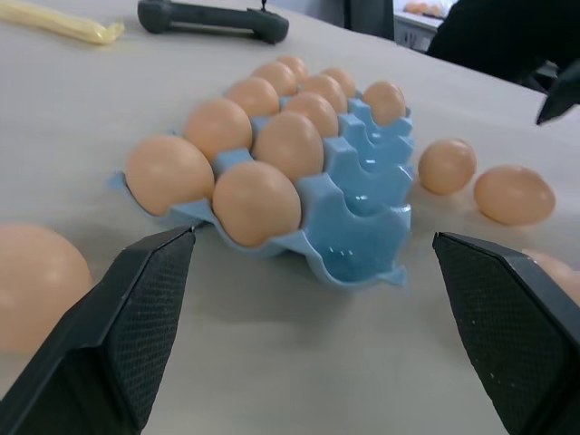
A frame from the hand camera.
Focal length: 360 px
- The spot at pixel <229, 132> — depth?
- 0.203 metres
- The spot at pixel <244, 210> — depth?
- 0.160 metres
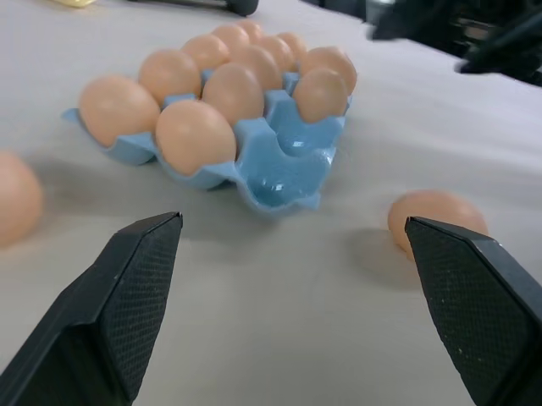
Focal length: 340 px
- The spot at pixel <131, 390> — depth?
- 0.066 metres
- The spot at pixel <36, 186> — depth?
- 0.143 metres
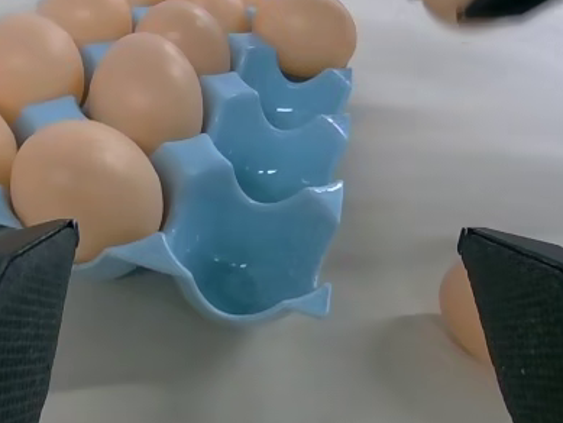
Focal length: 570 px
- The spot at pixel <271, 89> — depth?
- 0.253 metres
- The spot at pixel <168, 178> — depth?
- 0.168 metres
